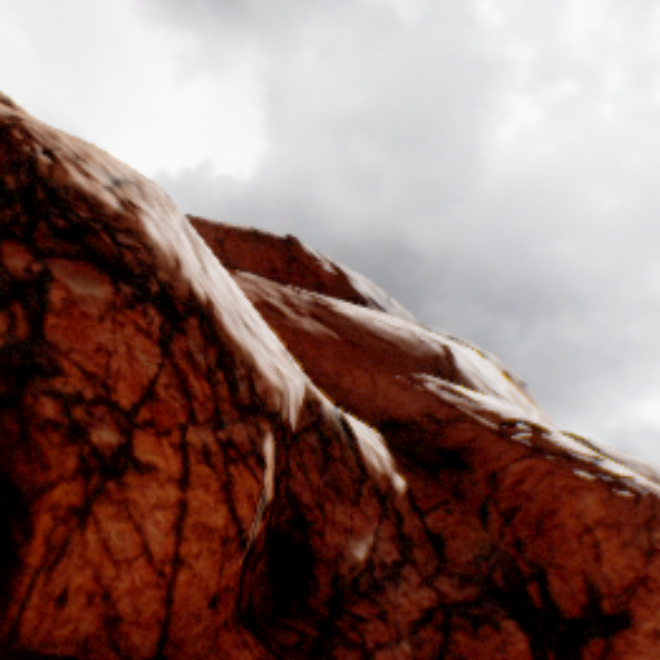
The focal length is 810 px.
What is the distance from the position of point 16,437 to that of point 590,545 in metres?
10.7

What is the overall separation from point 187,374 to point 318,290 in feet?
49.4

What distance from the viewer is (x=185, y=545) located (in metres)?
9.62

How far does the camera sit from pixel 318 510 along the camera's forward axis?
41.5 feet

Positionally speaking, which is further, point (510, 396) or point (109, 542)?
point (510, 396)

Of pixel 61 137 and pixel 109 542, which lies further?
pixel 61 137

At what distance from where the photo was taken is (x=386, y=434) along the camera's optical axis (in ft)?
58.0

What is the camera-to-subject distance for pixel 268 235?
2634cm

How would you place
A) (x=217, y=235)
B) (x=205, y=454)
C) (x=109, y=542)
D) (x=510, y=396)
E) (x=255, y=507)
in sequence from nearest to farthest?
(x=109, y=542), (x=205, y=454), (x=255, y=507), (x=510, y=396), (x=217, y=235)

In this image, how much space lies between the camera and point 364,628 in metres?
12.4

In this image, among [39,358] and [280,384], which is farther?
[280,384]

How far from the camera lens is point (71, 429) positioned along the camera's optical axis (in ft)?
27.7

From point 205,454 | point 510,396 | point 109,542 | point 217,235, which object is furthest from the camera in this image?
point 217,235

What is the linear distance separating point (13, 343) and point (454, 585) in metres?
9.38

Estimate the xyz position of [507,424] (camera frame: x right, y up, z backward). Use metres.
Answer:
(3.51, -1.84, -18.16)

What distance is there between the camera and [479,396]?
763 inches

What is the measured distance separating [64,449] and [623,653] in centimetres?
1043

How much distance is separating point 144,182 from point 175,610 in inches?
252

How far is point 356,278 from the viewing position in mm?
27162

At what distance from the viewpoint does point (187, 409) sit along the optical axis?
388 inches

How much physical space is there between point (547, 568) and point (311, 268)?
1246 centimetres

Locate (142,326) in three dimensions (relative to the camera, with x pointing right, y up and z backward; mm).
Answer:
(-2275, 58, -9515)

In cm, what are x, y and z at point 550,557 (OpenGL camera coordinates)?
(358, -377, -1537)
